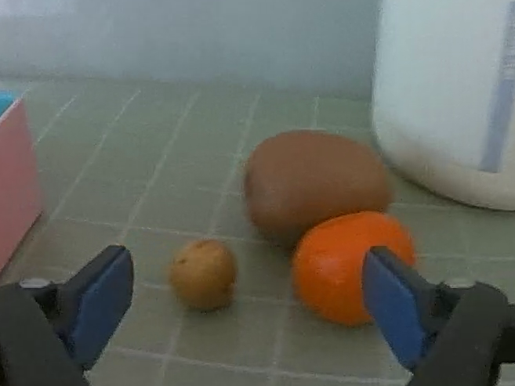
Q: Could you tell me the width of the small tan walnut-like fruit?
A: Roughly 0.9 in.
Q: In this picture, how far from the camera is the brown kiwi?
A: Roughly 8.6 in.
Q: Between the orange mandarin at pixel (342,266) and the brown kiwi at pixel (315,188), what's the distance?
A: Roughly 1.7 in.
